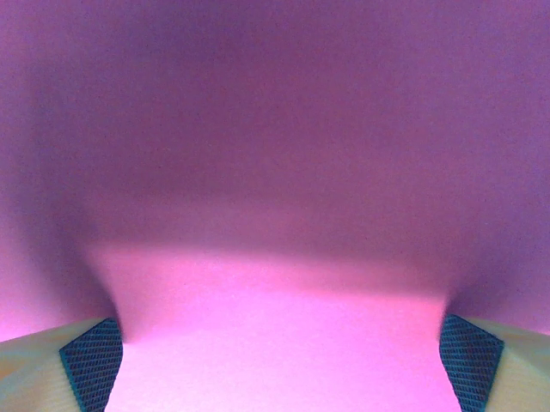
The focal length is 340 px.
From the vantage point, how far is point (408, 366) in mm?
101

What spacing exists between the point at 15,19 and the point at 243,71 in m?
0.046

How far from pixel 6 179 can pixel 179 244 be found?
4.3 cm

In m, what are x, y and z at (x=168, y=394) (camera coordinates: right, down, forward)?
(-0.034, 0.059, 0.106)

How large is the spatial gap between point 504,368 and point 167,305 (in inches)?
3.17

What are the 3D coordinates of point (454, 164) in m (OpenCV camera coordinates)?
(0.041, -0.010, 0.077)

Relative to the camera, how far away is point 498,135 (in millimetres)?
74

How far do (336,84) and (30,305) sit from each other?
0.326ft

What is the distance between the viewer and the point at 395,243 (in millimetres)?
85

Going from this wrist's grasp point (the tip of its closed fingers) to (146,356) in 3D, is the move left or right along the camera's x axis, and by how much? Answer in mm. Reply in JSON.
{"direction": "left", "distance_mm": 40}

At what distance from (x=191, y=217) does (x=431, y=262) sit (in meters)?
0.062

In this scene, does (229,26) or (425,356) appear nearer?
(229,26)

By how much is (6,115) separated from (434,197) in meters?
0.099

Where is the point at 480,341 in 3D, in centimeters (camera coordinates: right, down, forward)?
(4.6, 3.0, 7.6)

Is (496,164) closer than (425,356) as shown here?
Yes

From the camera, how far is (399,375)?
0.102 metres

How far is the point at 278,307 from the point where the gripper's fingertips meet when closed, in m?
0.008

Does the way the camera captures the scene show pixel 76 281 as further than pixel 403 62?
Yes

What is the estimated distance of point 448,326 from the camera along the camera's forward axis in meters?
0.089

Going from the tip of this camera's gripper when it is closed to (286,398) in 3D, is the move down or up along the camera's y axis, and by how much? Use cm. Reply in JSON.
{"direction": "down", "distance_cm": 2.6}

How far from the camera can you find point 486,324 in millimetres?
82

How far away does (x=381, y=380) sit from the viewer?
0.103 m

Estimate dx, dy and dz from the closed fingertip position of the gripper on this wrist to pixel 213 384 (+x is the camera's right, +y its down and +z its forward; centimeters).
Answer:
(-2.1, 2.0, 1.1)

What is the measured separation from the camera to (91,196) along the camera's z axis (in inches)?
3.15

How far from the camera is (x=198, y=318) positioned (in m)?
0.094
